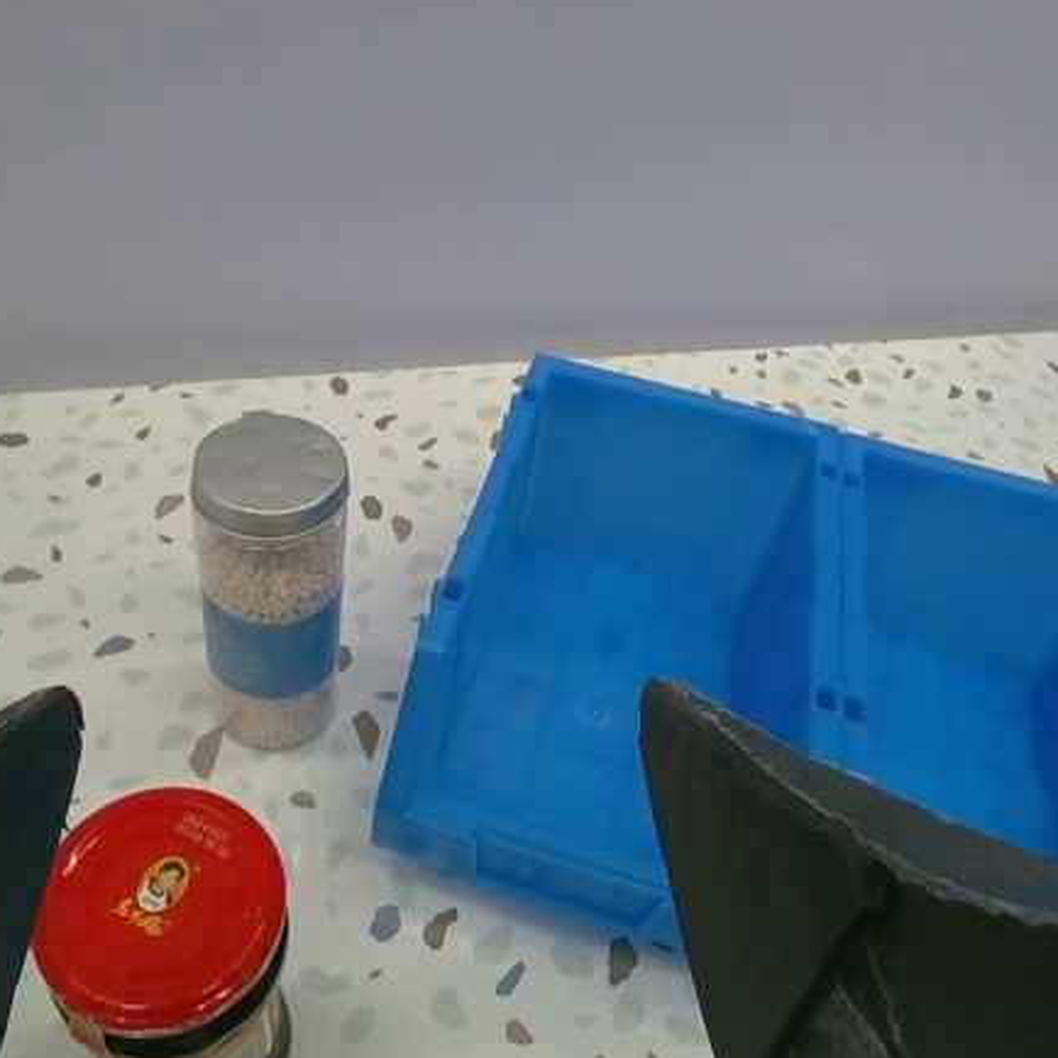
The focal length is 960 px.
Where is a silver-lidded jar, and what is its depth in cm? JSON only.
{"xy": [269, 475], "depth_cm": 34.5}
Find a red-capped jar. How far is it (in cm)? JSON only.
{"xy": [162, 932], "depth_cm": 24.1}
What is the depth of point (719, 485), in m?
0.48
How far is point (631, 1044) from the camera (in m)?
0.36
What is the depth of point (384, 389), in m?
0.64
